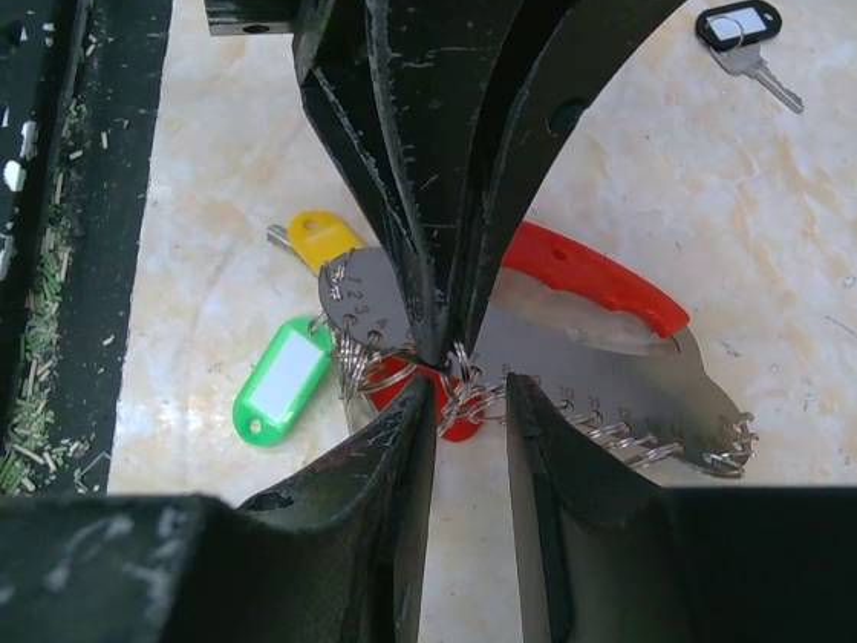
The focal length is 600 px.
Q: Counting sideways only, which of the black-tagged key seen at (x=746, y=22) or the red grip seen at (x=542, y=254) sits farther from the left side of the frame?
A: the black-tagged key
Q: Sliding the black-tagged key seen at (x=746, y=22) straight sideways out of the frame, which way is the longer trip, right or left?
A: left
